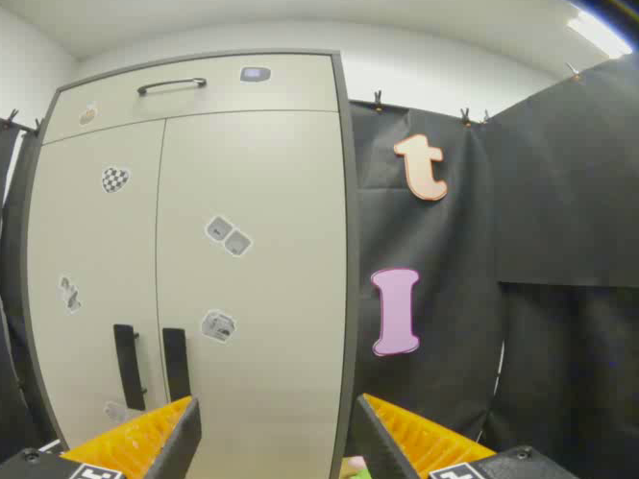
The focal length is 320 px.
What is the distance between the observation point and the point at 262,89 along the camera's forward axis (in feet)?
1.442

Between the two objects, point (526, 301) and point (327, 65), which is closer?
point (327, 65)

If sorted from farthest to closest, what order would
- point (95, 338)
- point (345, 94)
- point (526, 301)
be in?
point (526, 301), point (345, 94), point (95, 338)

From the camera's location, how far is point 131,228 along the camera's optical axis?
1.224 ft

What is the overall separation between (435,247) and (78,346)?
104.8 centimetres

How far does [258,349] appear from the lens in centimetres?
37.2

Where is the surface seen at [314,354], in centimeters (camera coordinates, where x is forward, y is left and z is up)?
(38.1, 0.3, -17.2)

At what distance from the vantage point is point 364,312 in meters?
0.964

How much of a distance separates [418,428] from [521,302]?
3.661 ft

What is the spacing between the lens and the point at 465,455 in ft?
0.243

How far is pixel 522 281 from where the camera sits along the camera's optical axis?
0.918 meters

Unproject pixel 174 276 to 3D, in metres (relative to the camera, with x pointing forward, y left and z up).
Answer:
(0.370, 0.190, -0.052)

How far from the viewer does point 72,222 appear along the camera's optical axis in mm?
357

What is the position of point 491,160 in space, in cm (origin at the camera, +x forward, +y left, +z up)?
(110.5, -71.9, 39.3)

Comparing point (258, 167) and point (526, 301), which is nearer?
point (258, 167)

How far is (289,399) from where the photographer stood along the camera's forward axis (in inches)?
14.55

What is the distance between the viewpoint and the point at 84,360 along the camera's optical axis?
0.330m

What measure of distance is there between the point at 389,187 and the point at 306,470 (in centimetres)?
94.9

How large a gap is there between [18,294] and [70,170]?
2.251ft

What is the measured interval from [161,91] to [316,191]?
13.09 inches

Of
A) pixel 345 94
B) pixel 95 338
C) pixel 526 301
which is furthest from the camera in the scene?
pixel 526 301

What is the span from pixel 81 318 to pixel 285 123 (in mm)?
448
